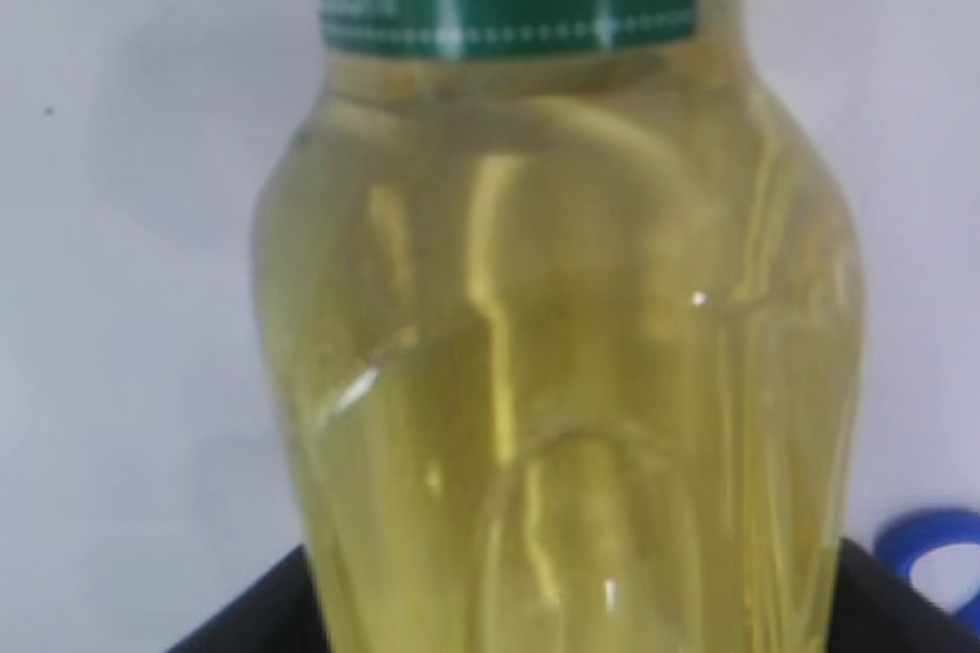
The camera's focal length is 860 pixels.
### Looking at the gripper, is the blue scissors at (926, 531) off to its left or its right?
right

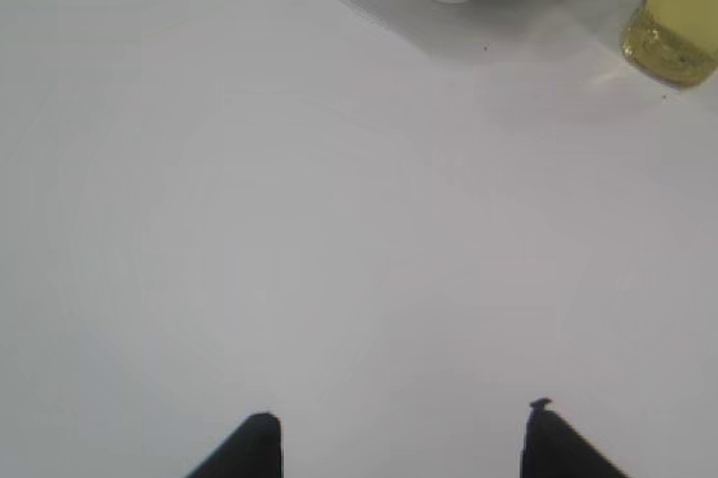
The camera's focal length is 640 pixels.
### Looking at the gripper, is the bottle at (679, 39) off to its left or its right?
right

